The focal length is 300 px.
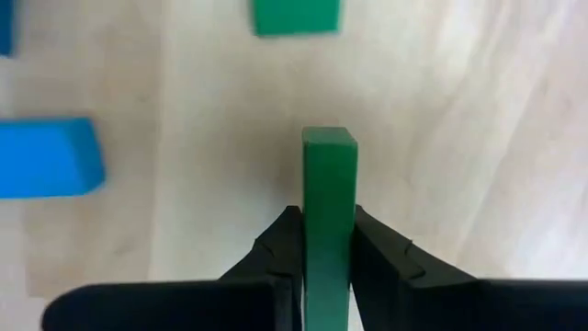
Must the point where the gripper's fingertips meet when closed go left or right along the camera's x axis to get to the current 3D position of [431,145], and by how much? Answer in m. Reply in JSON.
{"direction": "right", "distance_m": 0.044}

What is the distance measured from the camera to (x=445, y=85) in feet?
0.37

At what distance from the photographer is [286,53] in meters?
0.10

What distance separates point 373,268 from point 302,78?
6.8cm

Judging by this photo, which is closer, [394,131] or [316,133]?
[316,133]

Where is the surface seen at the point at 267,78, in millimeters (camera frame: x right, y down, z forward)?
(-10, -31, 106)

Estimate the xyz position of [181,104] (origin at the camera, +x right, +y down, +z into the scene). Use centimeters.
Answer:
(-4.1, -2.2, 10.6)

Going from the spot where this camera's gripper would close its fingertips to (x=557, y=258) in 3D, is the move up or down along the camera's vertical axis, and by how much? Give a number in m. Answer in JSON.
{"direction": "down", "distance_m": 0.027}

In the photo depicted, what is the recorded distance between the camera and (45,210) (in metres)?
0.11

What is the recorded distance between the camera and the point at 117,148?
0.11 m

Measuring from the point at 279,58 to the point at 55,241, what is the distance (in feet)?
0.38

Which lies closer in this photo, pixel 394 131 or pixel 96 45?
pixel 96 45

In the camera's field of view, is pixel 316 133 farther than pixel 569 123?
No

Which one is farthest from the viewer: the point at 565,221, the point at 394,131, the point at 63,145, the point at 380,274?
the point at 565,221

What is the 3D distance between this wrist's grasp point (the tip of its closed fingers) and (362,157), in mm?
29

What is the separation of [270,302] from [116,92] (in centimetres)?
9.9

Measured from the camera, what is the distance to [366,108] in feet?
0.37

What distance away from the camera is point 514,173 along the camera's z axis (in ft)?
0.42

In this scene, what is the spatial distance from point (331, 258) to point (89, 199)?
95 millimetres

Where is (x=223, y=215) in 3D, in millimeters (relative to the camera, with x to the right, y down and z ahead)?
(-30, 20, 122)

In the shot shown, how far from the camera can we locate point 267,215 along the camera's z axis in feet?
0.41

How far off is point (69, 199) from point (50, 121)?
0.04m

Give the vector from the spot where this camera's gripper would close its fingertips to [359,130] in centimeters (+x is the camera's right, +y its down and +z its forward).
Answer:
(1.4, -3.3, 0.6)

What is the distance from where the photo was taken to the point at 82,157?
0.10 metres

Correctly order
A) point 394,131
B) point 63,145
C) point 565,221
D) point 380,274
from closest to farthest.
point 380,274
point 63,145
point 394,131
point 565,221

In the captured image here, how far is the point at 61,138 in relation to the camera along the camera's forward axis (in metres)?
0.09

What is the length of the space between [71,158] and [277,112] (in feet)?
0.23
